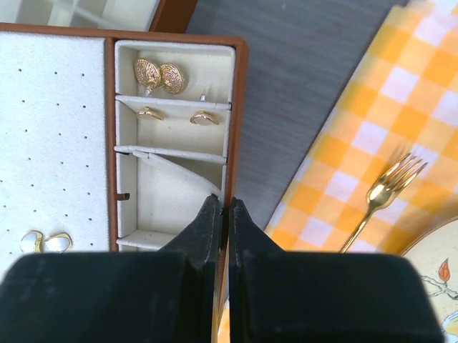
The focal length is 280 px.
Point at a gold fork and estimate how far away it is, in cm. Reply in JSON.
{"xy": [386, 187], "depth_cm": 26.3}
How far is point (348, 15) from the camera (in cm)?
25.1
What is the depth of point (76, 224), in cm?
14.6
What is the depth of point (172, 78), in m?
0.133
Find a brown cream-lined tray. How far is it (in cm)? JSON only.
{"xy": [239, 107], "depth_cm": 12.6}
